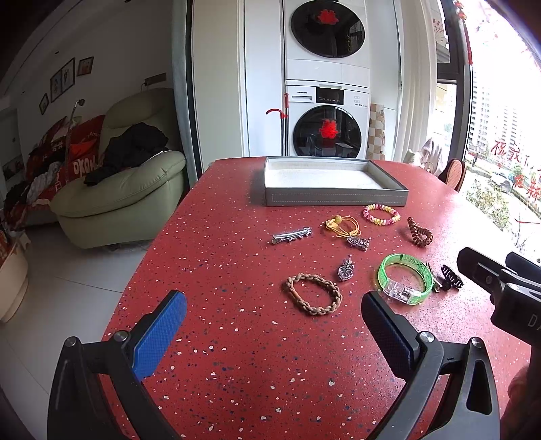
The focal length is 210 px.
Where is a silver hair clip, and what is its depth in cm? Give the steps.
Position in the image: (290, 234)
Edge pixels: (270, 240), (312, 231)
Apparent span = sqrt((312 - 270)^2 + (240 - 231)^2) = 43 px
Physical span: about 6.3 cm
Distance from the camera = focal length * physical span / apparent span = 210 * 6.3 / 43 = 30.8 cm
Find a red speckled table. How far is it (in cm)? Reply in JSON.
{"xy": [219, 338], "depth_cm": 17.3}
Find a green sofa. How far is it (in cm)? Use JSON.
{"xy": [118, 189], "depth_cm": 83.6}
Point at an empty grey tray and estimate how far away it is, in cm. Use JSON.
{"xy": [338, 199], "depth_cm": 36.3}
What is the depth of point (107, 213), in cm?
88.5
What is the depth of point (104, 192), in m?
0.83
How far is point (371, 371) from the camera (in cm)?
13.6
